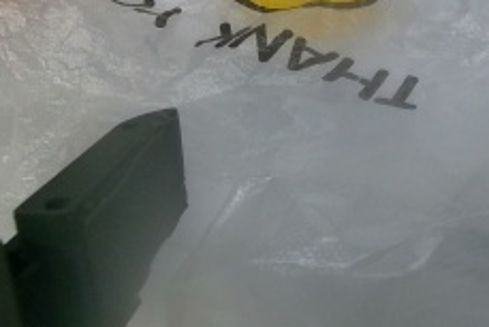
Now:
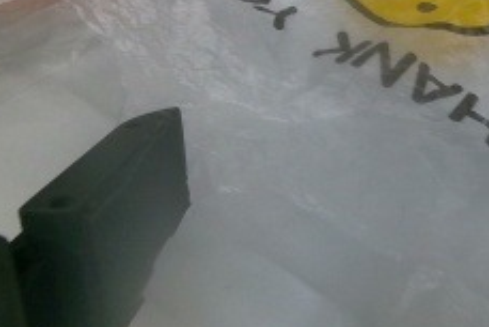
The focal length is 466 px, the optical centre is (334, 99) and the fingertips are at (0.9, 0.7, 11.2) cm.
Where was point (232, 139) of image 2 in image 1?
[106, 124]
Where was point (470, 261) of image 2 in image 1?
[347, 200]
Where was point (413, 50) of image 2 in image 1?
[289, 27]
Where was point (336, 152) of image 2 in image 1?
[212, 123]
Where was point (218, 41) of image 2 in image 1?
[94, 41]
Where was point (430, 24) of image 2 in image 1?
[306, 4]
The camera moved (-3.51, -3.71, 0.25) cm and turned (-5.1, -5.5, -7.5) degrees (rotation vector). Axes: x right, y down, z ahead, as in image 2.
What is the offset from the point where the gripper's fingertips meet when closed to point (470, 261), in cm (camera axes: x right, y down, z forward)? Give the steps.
In image 1: (347, 200)
Lens distortion: small
With the camera's turn undone = (347, 200) rotated by (5.1, 5.5, 7.5) degrees = (381, 162)
Parallax in y = 162 - 261 = -99 px
Pixels from centre = 162 - 99 = 63 px
Depth = (focal length * move down - pixels from centre * move ahead) / parallax = (466 * (-3.71) - 63 * 0.25) / (-99) = (-1728.86 - 15.75) / (-99) = -1744.61 / (-99) = 17.6 cm
Right of the camera = (x - centre x) * depth / focal length = (470 - 334) * 17.6 / 466 = 5.1 cm
Down from the camera = (y - centre y) * depth / focal length = (261 - 99) * 17.6 / 466 = 6.1 cm
Offset = (right, down, depth) - fingertips = (5.1, 6.1, 17.6) - (0.9, 0.7, 11.2) = (4.2, 5.4, 6.4) cm
Between the fingers? no
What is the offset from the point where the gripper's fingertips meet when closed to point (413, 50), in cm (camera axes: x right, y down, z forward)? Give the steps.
In image 1: (289, 27)
Lens distortion: small
With the camera's turn undone = (289, 27) rotated by (5.1, 5.5, 7.5) degrees = (346, -18)
Parallax in y = -18 - 50 = -68 px
Pixels from centre = -18 - 99 = -117 px
Depth = (focal length * move down - pixels from centre * move ahead) / parallax = (466 * (-3.71) - (-117) * 0.25) / (-68) = (-1728.86 - (-29.25)) / (-68) = -1699.61 / (-68) = 25.0 cm
Right of the camera = (x - centre x) * depth / focal length = (413 - 334) * 25.0 / 466 = 4.2 cm
Down from the camera = (y - centre y) * depth / focal length = (50 - 99) * 25.0 / 466 = -2.6 cm
Offset = (right, down, depth) - fingertips = (4.2, -2.6, 25.0) - (0.9, 0.7, 11.2) = (3.3, -3.3, 13.8) cm
Between the fingers? no
